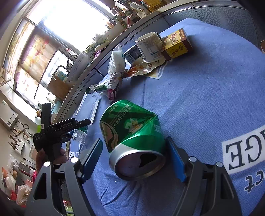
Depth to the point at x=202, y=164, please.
0.060 m
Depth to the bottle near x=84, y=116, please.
0.435 m
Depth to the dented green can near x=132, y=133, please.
0.109 m
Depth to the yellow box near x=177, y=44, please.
0.135 m
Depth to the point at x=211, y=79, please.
0.106 m
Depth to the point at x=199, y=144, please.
0.090 m
